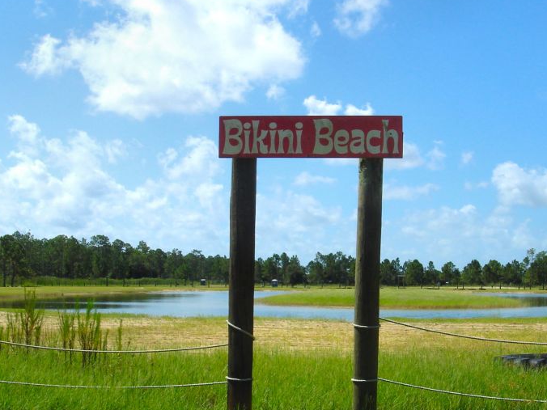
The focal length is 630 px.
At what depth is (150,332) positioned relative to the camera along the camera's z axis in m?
20.1

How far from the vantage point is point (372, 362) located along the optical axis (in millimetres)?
6428

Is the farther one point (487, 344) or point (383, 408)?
point (487, 344)

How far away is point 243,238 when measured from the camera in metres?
6.75

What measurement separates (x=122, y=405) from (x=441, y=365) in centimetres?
527

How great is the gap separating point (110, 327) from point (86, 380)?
15134 millimetres

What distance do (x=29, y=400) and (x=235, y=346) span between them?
2214mm

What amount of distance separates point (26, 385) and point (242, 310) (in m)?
2.61

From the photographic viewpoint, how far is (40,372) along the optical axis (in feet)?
25.9

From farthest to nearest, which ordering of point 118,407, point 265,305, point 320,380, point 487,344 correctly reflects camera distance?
point 265,305
point 487,344
point 320,380
point 118,407

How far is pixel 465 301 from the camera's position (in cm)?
6030

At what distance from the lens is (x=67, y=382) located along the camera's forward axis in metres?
7.54

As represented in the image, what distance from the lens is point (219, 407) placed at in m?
6.85

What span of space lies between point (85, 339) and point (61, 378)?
6.90 ft

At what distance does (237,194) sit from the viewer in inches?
268

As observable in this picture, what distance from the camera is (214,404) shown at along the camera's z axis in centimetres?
713

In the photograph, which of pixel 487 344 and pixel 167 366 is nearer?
pixel 167 366

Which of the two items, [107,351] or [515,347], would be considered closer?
[107,351]

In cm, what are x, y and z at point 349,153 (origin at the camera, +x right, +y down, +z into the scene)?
(79, -54, 661)

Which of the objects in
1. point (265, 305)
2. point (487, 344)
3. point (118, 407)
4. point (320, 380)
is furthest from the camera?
point (265, 305)

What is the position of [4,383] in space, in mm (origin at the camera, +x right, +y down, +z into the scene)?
(-3032, 2020, 7103)

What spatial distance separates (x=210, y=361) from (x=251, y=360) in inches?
139

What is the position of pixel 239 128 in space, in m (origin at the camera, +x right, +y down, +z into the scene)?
(-0.36, -0.82, 6.80)
